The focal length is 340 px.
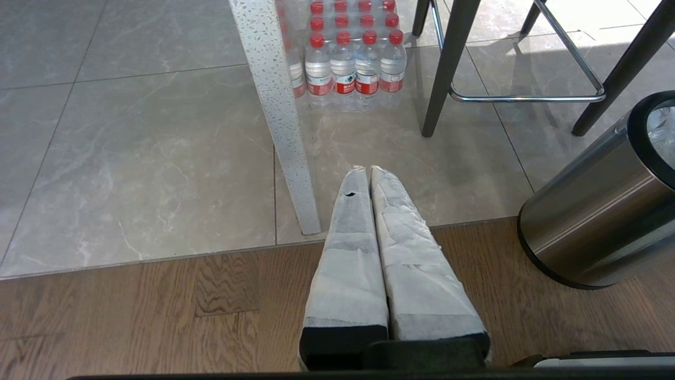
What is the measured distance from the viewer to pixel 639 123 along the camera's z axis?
1.557 ft

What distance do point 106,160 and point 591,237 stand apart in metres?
1.083

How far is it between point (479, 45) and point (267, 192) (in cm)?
81.1

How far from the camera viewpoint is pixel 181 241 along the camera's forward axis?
765mm

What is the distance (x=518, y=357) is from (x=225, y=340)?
1.805ft

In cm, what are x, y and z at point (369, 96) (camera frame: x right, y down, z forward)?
(8.5, -26.1, 91.1)

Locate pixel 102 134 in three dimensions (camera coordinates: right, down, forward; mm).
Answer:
(-639, -167, 932)

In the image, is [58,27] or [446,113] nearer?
[446,113]

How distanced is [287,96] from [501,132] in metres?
0.691

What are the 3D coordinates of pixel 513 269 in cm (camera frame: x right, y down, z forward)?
(36.8, 15.3, 71.5)

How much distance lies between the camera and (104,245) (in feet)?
2.514

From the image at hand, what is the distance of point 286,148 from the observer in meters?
0.497

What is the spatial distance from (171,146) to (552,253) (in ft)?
2.995

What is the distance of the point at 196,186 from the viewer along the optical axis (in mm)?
837

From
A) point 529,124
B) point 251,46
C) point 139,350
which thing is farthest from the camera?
point 529,124

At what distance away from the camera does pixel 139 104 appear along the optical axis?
987 mm

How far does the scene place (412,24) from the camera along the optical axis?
1.147 metres

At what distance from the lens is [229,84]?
1.015 meters

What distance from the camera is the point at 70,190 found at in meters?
0.843

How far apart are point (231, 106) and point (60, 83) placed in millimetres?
557

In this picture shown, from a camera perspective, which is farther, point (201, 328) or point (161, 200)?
point (161, 200)

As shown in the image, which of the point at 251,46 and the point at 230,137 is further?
the point at 230,137

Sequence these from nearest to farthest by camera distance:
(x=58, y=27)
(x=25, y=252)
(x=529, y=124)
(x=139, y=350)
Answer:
(x=139, y=350), (x=25, y=252), (x=529, y=124), (x=58, y=27)
